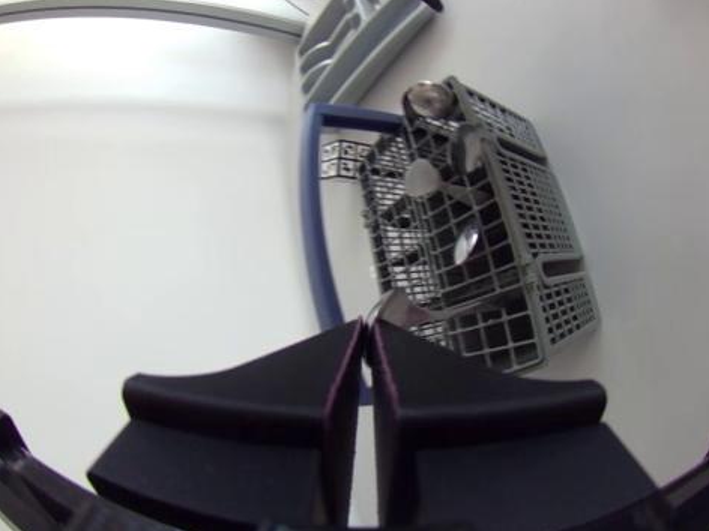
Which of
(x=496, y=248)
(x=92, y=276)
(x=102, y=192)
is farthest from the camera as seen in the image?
(x=102, y=192)

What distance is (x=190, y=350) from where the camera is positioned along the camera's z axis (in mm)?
609

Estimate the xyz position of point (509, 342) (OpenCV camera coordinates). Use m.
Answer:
(0.094, 0.049, 0.190)

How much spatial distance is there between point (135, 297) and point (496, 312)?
25.97 inches

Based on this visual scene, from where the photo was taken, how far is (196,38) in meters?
0.94

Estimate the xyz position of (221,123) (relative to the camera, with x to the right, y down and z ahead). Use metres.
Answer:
(-0.385, -0.398, 0.861)

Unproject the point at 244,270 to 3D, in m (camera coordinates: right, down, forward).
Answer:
(-0.247, 0.014, 0.736)

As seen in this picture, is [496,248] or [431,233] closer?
[496,248]

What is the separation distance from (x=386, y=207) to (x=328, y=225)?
0.37m

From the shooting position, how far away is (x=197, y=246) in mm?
700

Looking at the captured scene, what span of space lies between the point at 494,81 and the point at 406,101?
16.5 cm

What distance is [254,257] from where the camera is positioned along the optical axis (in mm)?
762

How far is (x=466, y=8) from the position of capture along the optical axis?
330mm

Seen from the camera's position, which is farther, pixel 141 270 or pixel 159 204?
pixel 159 204

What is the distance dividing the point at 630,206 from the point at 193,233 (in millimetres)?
773

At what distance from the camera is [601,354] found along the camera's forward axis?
0.23 meters

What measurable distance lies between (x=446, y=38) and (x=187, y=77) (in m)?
0.87

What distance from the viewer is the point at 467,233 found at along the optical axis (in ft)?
0.69

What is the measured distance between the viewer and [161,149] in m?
0.74

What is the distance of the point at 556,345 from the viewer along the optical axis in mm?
178

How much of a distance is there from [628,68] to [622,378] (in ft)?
0.88

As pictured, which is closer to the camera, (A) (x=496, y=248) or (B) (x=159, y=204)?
(A) (x=496, y=248)

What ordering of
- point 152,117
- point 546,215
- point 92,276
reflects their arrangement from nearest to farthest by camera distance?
point 546,215 → point 92,276 → point 152,117
